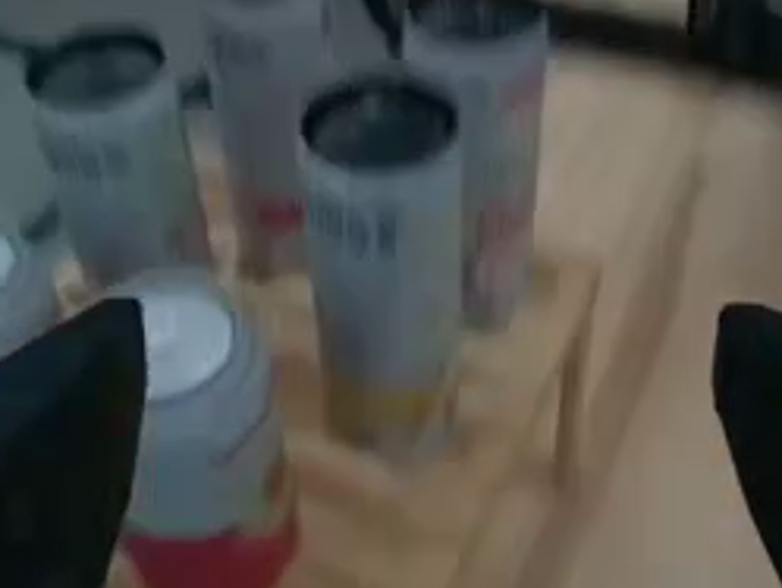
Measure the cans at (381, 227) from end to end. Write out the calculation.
Real size ≈ 15.3 cm
Edge pixels: (381, 70), (381, 451)
Apparent size = 451 − 70 = 381 px
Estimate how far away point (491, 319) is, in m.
0.47
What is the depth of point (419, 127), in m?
0.35
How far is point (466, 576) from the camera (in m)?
0.39
